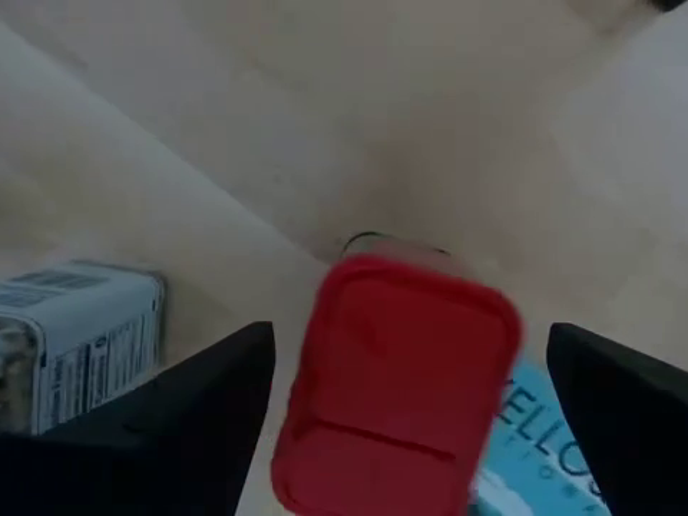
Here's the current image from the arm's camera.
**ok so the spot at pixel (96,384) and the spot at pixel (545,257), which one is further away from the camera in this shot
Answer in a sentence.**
As for the spot at pixel (96,384) and the spot at pixel (545,257), the farther away is the spot at pixel (545,257).

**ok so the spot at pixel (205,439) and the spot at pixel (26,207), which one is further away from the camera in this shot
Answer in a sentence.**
As for the spot at pixel (205,439) and the spot at pixel (26,207), the farther away is the spot at pixel (26,207).

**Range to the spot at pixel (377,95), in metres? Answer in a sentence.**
The camera sees the spot at pixel (377,95) at a depth of 0.175 m.

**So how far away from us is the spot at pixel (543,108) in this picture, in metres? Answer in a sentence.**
Along the camera's viewing axis, the spot at pixel (543,108) is 0.172 m out.

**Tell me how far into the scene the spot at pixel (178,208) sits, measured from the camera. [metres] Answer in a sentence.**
In this image, the depth of the spot at pixel (178,208) is roughly 0.185 m.

